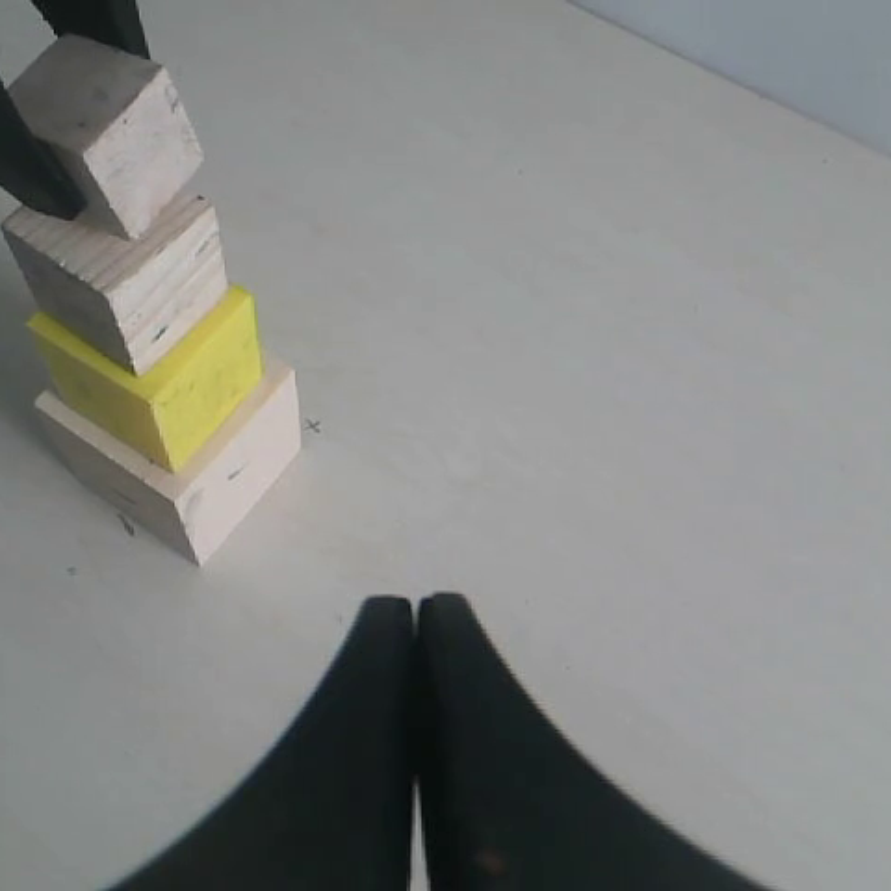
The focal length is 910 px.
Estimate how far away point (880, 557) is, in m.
0.470
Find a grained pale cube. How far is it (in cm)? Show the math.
Pixel: (106, 110)
Edges: (60, 159), (175, 91)
Size in pixels = √((175 - 60)² + (159 - 91)²) = 134 px
True size ≈ 4.1 cm
Depth = focal length · true size / size in pixels = 910 · 4.1 / 134 = 27.8 cm
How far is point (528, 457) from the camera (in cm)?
48.9
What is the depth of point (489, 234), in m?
0.564
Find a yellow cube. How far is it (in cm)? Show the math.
Pixel: (166, 409)
Edges: (61, 398), (262, 370)
Size in pixels = √((262 - 61)² + (398 - 370)²) = 203 px
True size ≈ 8.3 cm
Depth = focal length · true size / size in pixels = 910 · 8.3 / 203 = 37.2 cm
